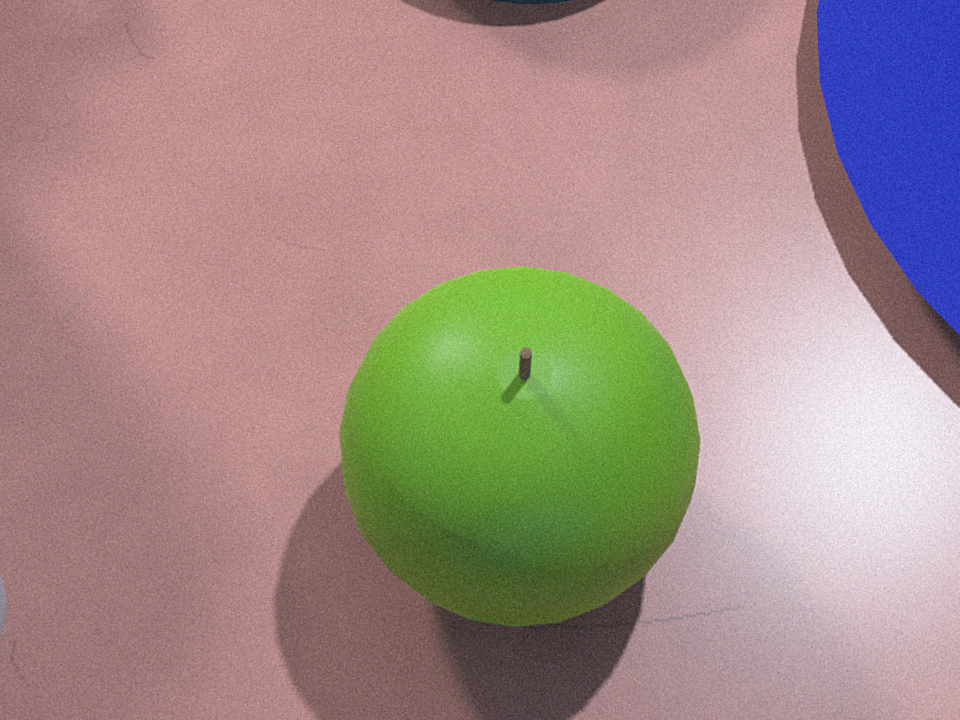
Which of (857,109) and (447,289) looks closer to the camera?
(447,289)

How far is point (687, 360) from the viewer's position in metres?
0.513

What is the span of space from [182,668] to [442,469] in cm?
9.2

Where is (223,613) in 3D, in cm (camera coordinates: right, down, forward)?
(-5.9, 5.9, 48.3)

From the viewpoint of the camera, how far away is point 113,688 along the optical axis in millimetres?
475

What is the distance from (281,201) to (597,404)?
0.136 m

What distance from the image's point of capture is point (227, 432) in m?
0.503

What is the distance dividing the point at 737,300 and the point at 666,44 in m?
0.078

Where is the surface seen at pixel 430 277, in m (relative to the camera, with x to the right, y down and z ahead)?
(-0.012, -0.021, 0.522)

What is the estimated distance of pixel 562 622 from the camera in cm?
48.3

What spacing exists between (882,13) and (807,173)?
47mm

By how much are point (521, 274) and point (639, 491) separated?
5.5 cm

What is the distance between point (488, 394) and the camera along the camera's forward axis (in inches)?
16.84

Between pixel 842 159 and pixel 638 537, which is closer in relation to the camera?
pixel 638 537

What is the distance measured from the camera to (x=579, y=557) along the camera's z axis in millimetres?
432

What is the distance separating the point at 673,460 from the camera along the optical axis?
1.442 feet

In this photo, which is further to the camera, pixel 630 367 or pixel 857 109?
pixel 857 109

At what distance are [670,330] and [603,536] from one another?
0.098 m

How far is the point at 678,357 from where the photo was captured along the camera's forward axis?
51.3 centimetres

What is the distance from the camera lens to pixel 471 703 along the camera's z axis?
47.4 cm

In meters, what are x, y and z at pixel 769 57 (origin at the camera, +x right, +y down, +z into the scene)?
(0.077, -0.080, 0.551)
